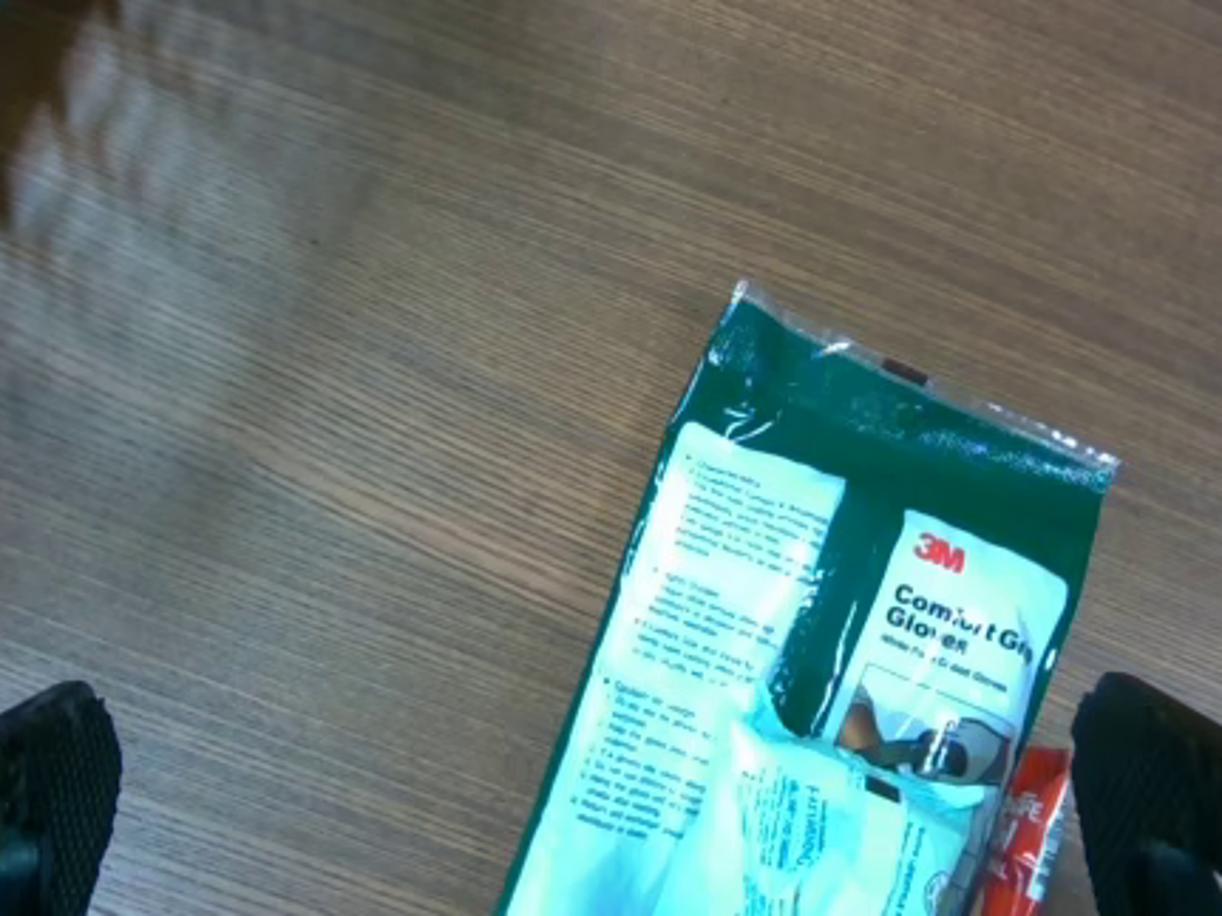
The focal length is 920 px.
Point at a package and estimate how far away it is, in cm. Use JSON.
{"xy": [863, 543], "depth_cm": 27.0}
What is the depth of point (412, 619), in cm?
27.0
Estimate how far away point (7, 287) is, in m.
0.276
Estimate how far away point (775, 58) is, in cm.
31.2
